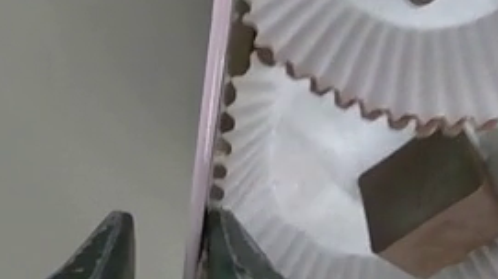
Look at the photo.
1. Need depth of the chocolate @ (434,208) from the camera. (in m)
0.153 meters.
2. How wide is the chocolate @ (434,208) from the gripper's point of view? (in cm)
2.8 centimeters.
